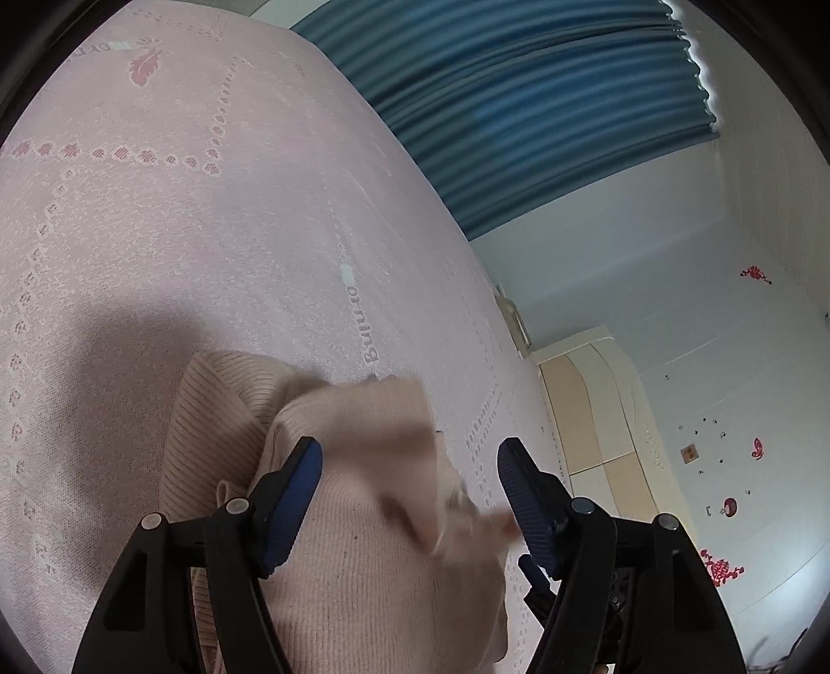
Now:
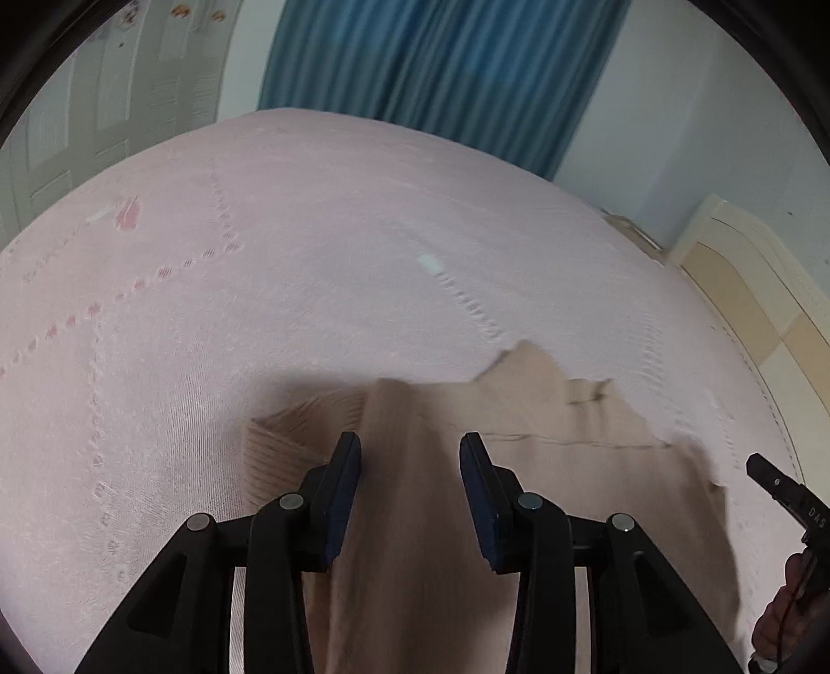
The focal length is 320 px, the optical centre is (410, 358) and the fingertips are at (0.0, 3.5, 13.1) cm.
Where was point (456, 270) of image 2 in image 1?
[363, 290]
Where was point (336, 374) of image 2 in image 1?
[252, 338]
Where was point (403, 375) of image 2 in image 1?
[297, 362]
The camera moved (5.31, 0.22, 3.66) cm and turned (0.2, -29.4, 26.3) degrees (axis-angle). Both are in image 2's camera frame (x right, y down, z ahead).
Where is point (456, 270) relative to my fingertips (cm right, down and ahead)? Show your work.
Same point in image 1: (363, 290)
Lens distortion: too large to triangulate
Depth: about 33.3 cm
Right of the camera: about 4.9 cm
Down from the camera: about -9.4 cm
Offset = (right, down, depth) - fingertips = (4.9, -9.4, 33.3) - (0.0, 3.5, 13.1) = (4.9, -12.9, 20.2) cm
Is that point where the fingertips would close? no
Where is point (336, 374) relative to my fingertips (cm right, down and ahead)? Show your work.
Same point in image 1: (252, 338)
Lens distortion: too large to triangulate
Depth: about 20.1 cm
Right of the camera: about -4.8 cm
Down from the camera: about 1.0 cm
Offset = (right, down, depth) - fingertips = (-4.8, 1.0, 20.1) - (0.0, 3.5, 13.1) = (-4.8, -2.5, 7.0) cm
Is that point where the fingertips would close? no
